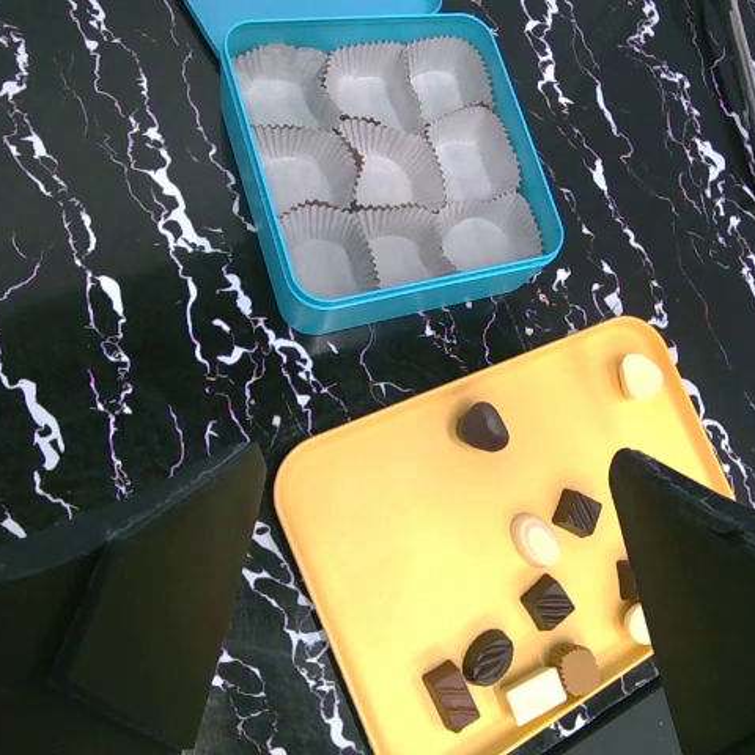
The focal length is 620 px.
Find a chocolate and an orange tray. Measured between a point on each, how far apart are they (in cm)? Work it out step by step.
Chocolate: pixel (489, 656), depth: about 37.2 cm
Orange tray: pixel (395, 511), depth: about 38.4 cm
Gap in the image plane: about 10.4 cm
Depth gap = 38.4 - 37.2 = 1.2 cm
Straight-line distance = sqrt(gap in the image plane^2 + depth gap^2) = sqrt(10.4^2 + 1.2^2) = 10.5 cm
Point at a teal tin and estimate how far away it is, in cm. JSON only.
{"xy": [238, 27], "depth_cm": 35.9}
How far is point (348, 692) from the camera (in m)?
0.356
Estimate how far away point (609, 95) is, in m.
0.520
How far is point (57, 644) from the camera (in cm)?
7.0
